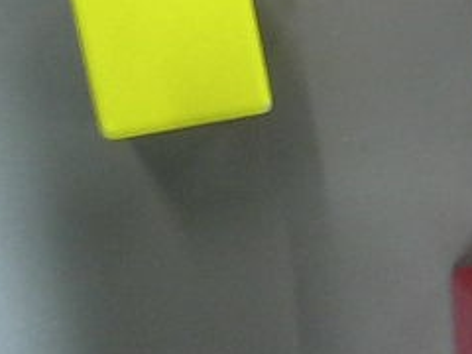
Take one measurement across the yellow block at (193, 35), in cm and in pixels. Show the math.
Actual size ≈ 5.4 cm
Opposite edges: (82, 55), (256, 24)
Size in pixels = √((256 - 82)² + (55 - 24)²) = 177 px
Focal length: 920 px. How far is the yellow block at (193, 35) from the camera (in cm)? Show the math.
Distance = focal length × actual size / size in pixels = 920 × 5.4 / 177 = 28.1 cm
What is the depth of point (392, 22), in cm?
32.8
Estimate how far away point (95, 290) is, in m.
0.341
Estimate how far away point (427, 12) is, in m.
0.328
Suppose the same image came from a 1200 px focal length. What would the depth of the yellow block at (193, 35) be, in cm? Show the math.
Distance = focal length × actual size / size in pixels = 1200 × 5.4 / 177 = 36.6 cm
